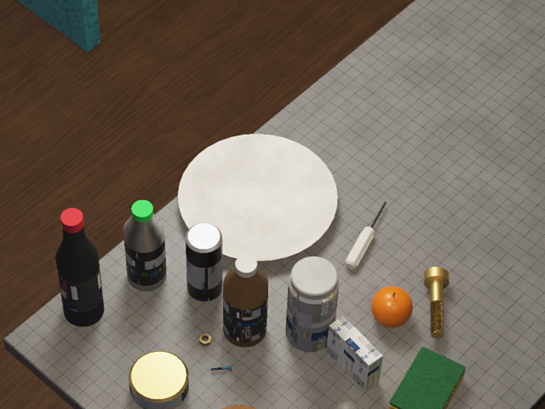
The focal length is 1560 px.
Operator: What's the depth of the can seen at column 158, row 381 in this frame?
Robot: 2.20 m
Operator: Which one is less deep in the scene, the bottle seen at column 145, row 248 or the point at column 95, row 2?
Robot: The bottle seen at column 145, row 248
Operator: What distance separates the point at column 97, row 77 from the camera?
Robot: 3.40 m
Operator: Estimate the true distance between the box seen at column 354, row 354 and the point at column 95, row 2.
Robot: 1.41 m
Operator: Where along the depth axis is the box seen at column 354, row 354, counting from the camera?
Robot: 2.20 m
